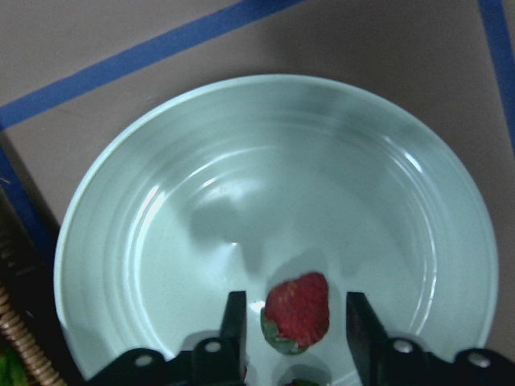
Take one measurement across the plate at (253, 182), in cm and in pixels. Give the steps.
True size: about 18.5 cm
Edges: (61, 229), (492, 229)
Size in pixels = 492 - 61 = 431 px
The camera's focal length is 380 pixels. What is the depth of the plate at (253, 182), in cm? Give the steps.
Depth = focal length * true size / size in pixels = 380 * 18.5 / 431 = 16.3 cm
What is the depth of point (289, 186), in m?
0.181
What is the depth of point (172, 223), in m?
0.184
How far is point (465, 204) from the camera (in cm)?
16.6
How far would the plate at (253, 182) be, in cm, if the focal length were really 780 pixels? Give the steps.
Depth = focal length * true size / size in pixels = 780 * 18.5 / 431 = 33.5 cm
